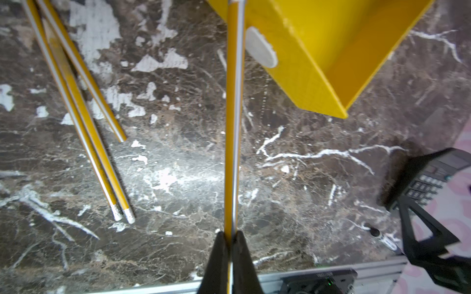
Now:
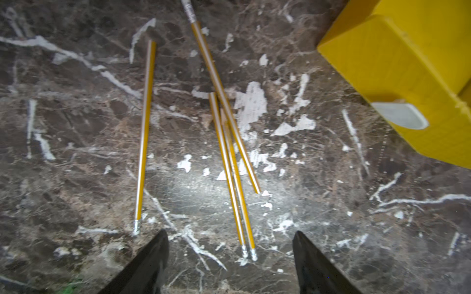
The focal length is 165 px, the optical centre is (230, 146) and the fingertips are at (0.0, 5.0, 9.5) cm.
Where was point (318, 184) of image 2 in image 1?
[199, 135]
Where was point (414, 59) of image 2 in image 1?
out of view
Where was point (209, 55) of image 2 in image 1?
out of view
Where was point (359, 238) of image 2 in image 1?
[250, 193]
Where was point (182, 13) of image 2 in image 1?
out of view
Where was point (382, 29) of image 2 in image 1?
out of view
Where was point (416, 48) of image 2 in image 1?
out of view
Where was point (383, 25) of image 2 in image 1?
out of view
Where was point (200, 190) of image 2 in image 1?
[36, 137]
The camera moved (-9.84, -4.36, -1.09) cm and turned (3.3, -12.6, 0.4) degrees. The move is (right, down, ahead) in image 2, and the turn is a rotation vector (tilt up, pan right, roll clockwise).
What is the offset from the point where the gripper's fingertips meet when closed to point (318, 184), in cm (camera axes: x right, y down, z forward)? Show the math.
In image 1: (199, 135)
Lens distortion: small
Without the rotation = (199, 135) rotated by (-3.3, 12.6, -0.4) degrees = (236, 145)
Shift in x = 236 - 318 = -82 px
Pixels from centre = 236 - 230 = 6 px
Depth = (focal length * move right - pixels from centre * move ahead) / shift = (165 * (-9.84) - 6 * (-1.09)) / (-82) = (-1623.6 - (-6.54)) / (-82) = -1617.06 / (-82) = 19.7 cm
Right of the camera ≈ 10.6 cm
Down from the camera ≈ 4.2 cm
Offset = (right, down, depth) - fingertips = (10.6, 4.2, 19.7) - (0.0, 5.0, 9.5) = (10.6, -0.8, 10.2) cm
Between the fingers? no
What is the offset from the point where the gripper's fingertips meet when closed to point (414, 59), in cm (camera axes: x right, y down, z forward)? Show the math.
In image 1: out of view, so can't triangulate
Depth by eye ≈ 10.7 cm
Right of the camera ≈ 12.0 cm
Down from the camera ≈ -5.3 cm
Offset = (right, down, depth) - fingertips = (12.0, -5.3, 10.7) - (0.0, 5.0, 9.5) = (12.0, -10.3, 1.2) cm
Between the fingers? no
